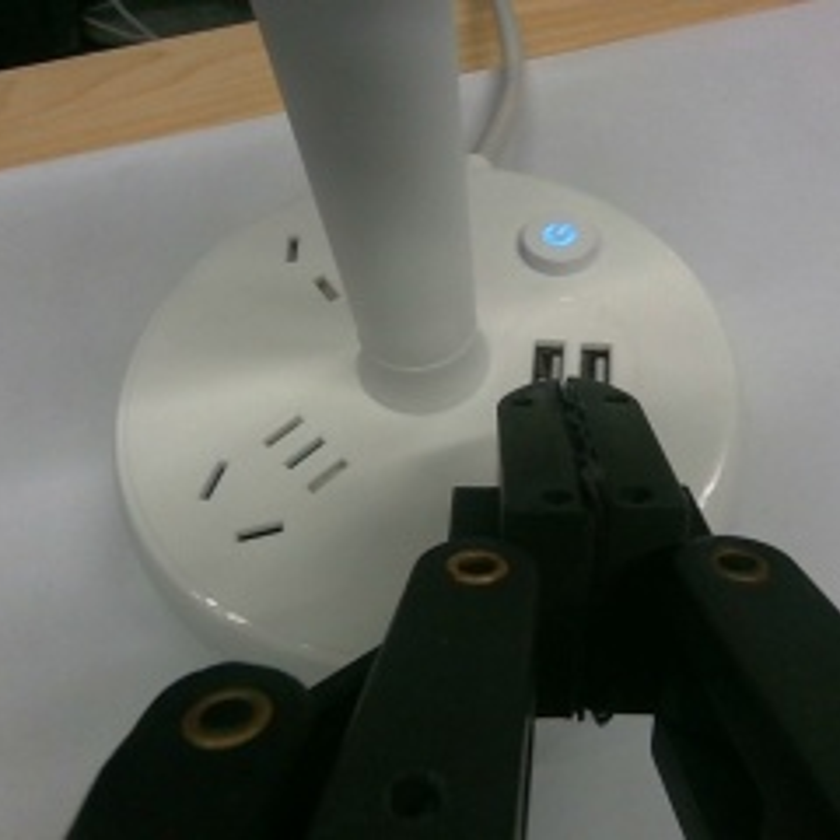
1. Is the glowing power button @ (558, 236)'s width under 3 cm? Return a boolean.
true
